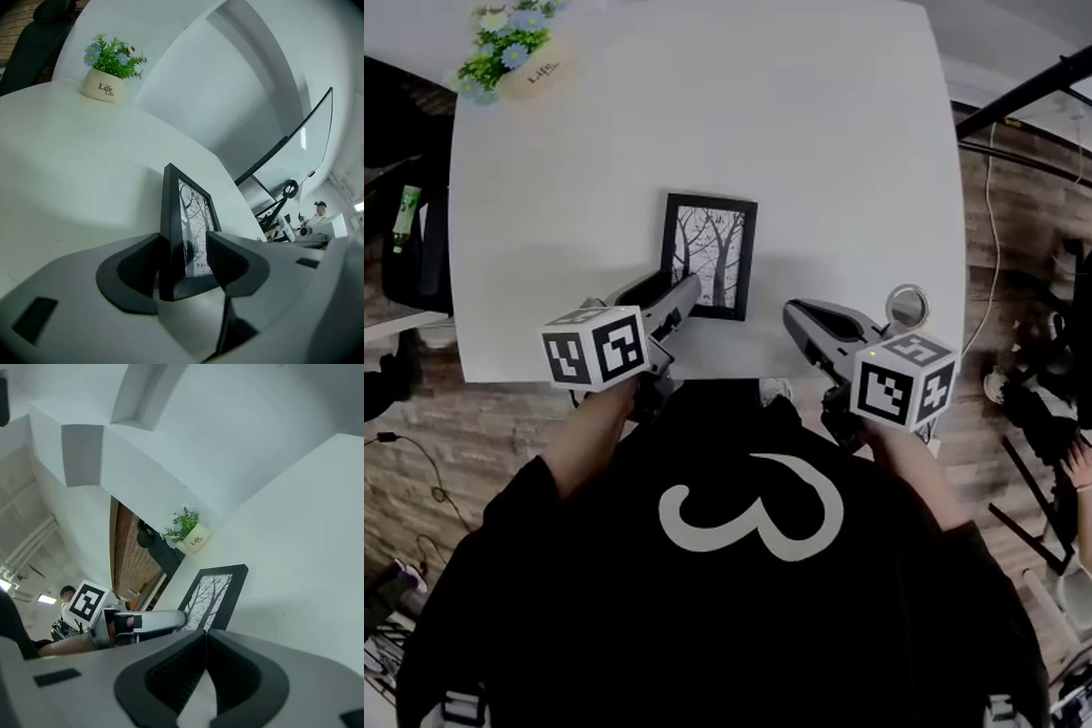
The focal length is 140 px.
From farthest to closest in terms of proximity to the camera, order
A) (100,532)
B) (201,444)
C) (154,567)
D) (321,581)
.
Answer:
(154,567) > (100,532) > (201,444) > (321,581)

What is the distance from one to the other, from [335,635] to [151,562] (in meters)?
1.80

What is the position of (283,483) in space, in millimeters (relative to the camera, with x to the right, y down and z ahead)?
(265, -181, 314)

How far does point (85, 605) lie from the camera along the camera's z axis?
0.19 m

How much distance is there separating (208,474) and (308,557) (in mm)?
500

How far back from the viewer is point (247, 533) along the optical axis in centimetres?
30.5

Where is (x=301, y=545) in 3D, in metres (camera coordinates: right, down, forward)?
(0.145, -0.005, 0.138)

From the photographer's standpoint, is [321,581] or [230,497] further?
[230,497]

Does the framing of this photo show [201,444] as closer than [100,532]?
Yes

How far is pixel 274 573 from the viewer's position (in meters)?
0.15

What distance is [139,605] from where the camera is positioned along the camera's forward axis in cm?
137.9

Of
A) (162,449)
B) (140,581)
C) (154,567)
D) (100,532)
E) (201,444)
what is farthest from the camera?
(140,581)

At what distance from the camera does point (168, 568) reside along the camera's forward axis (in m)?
1.15

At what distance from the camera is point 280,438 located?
0.32 meters

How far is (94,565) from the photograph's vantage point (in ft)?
9.41

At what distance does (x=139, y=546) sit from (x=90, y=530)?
2.182ft

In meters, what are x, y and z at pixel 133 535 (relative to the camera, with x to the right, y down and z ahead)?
(-0.524, -0.114, 1.539)

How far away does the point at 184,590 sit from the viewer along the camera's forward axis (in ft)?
1.36

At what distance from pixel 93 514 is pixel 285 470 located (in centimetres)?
155.3

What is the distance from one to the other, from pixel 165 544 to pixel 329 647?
3.111ft

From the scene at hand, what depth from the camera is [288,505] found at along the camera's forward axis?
8.85 inches

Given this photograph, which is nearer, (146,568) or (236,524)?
(236,524)

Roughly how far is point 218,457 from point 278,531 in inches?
15.62
